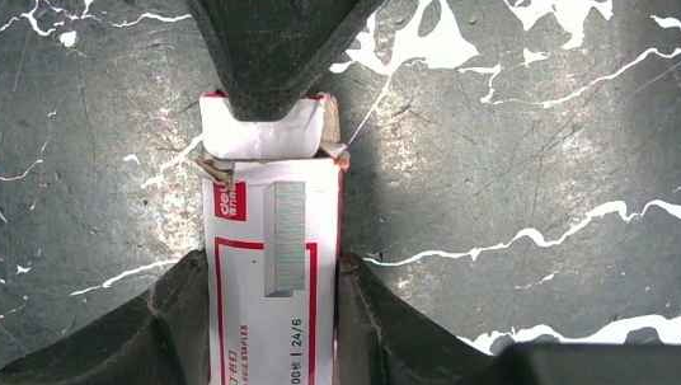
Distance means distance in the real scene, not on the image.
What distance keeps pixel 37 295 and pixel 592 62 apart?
16.7 cm

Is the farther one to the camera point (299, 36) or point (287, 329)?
point (287, 329)

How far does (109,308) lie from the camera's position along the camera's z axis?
15.5cm

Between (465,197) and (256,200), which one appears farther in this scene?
(465,197)

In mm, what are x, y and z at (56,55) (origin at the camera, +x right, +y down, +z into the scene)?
(-75, -36, 141)

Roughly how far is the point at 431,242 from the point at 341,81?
0.167 feet

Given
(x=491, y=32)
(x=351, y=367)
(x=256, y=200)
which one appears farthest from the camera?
(x=491, y=32)

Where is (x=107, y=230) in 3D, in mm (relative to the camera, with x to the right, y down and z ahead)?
(-66, 11, 151)

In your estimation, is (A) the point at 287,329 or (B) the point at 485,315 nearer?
(A) the point at 287,329

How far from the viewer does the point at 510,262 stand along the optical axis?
0.520ft

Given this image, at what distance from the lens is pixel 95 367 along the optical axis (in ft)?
0.227

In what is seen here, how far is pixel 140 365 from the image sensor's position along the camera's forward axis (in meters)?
0.077

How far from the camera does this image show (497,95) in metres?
0.150

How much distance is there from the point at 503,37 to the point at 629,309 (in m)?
0.086

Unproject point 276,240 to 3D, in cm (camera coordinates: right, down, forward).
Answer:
(-1.5, 1.1, 12.8)

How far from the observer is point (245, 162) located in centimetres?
12.5

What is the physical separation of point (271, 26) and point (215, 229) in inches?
1.98

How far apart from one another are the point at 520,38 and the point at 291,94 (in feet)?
0.217

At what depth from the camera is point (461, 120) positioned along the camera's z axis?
0.493 feet

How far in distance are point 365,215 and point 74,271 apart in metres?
0.085

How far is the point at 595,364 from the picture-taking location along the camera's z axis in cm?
3.4

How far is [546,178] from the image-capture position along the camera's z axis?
6.08 inches

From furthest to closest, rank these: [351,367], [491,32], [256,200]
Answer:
[491,32] → [256,200] → [351,367]
